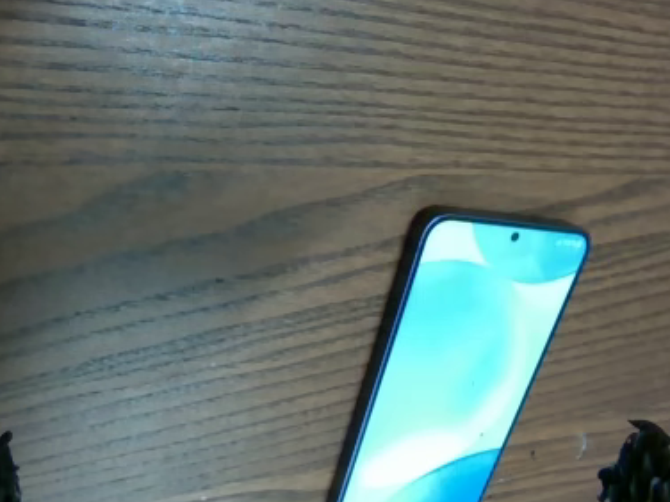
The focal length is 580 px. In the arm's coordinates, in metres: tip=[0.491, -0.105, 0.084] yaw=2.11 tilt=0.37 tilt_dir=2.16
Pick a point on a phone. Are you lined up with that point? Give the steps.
Phone: at (489, 269)
Where the gripper would land: (187, 263)
Gap right in the image ≈ 0.103 m
Gap up in the image ≈ -0.015 m
Image right, in the arm's axes = (cos(yaw), sin(yaw)) = (cos(2.11), sin(2.11)) = (-0.513, 0.858)
Image up, in the arm's axes = (-sin(yaw), cos(yaw)) = (-0.858, -0.513)
Move = gap right × image right + gap up × image up = 0.103 × (-0.513, 0.858) + (-0.015) × (-0.858, -0.513) = (-0.040, 0.096) m
Goal = tip + move = (0.491, -0.105) + (-0.040, 0.096) = (0.451, -0.009) m
Length of the move = √((-0.040)² + 0.096²) = 0.104 m
Lined up (within 0.02 m)? 0.104 ≥ 0.02, so no
